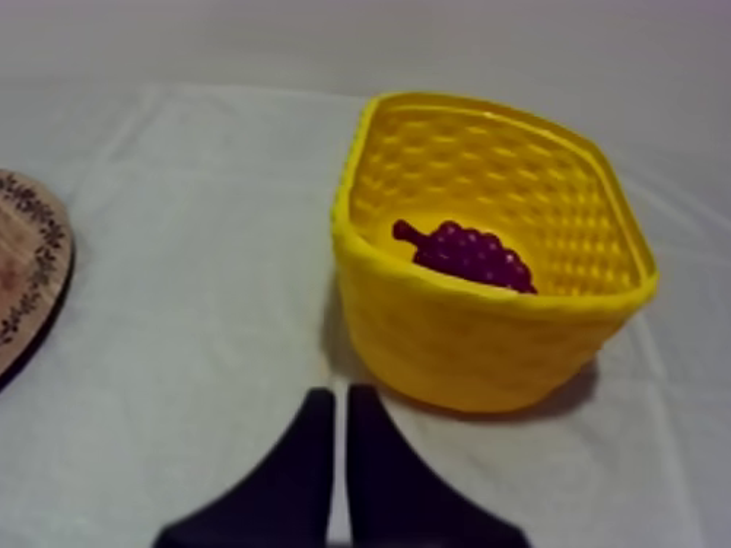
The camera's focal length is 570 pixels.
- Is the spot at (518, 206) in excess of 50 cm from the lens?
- No.
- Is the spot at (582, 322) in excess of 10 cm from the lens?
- Yes.
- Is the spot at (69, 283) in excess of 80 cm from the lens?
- No.
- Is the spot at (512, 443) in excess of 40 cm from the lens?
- No.
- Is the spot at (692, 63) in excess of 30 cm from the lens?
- Yes.
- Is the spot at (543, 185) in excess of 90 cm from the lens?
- No.
